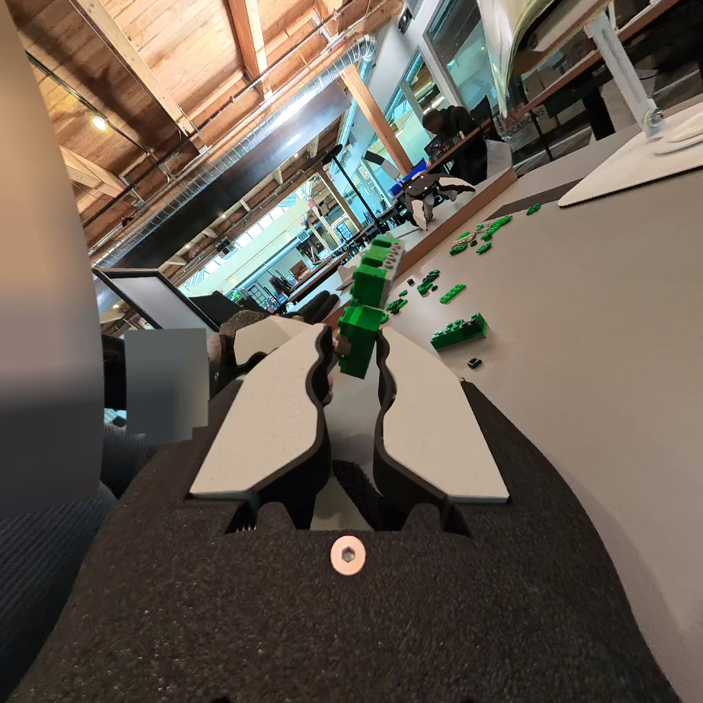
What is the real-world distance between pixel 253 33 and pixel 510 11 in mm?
4436

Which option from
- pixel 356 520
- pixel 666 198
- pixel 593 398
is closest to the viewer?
pixel 593 398

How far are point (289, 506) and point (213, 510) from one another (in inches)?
0.75

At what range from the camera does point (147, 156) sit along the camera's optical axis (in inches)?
165.58

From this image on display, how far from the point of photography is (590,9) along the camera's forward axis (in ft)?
0.88

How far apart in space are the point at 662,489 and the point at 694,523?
0.01 metres

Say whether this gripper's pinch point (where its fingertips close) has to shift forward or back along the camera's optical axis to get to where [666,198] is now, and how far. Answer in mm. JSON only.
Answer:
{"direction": "forward", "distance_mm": 94}

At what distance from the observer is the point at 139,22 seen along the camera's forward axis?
2.74 m

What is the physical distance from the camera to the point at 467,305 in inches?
12.56

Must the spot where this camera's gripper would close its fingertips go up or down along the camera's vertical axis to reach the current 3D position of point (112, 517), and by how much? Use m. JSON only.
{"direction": "down", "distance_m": 0.042}

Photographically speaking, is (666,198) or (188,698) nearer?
(188,698)

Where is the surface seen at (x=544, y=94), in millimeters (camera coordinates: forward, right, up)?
(1558, 1018, 1358)

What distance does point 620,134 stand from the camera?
0.44 m

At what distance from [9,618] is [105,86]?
4.64 m

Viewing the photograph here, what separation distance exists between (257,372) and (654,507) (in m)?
0.14

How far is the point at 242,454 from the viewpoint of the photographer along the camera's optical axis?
7.0 centimetres

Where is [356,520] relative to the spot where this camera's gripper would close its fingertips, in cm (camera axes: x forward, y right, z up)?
(4.0, 0.3, -11.5)

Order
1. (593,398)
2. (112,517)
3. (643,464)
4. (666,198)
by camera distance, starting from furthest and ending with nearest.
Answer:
1. (666,198)
2. (593,398)
3. (643,464)
4. (112,517)

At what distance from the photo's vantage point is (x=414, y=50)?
480.8 cm

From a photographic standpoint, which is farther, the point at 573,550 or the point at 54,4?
the point at 54,4

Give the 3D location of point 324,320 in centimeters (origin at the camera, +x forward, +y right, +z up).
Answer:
(65.9, -6.0, 7.0)

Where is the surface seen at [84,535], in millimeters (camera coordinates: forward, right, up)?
(224, -203, -140)

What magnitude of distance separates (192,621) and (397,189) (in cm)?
440.6

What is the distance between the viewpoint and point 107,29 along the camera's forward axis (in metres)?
2.23

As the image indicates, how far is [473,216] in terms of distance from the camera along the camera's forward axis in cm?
64.7

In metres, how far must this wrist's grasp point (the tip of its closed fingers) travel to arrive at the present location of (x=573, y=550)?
0.11
